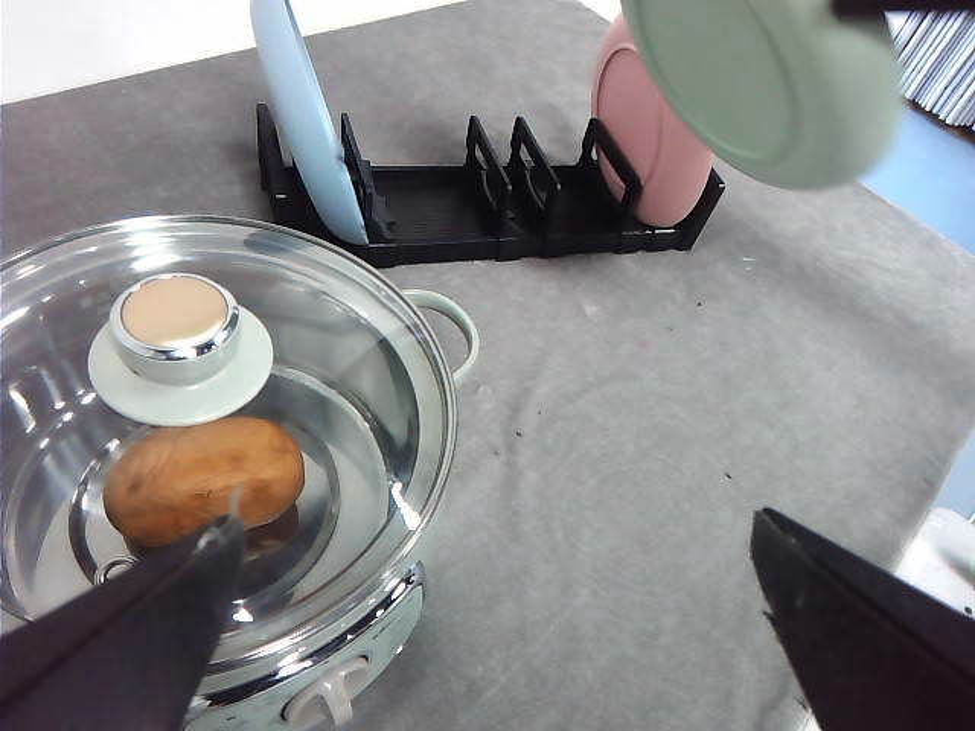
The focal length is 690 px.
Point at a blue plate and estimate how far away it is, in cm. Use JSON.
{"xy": [306, 128], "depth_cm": 46.4}
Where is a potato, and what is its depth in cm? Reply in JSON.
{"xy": [174, 480], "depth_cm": 33.2}
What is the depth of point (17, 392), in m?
0.34
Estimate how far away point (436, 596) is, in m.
0.42
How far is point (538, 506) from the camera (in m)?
0.48
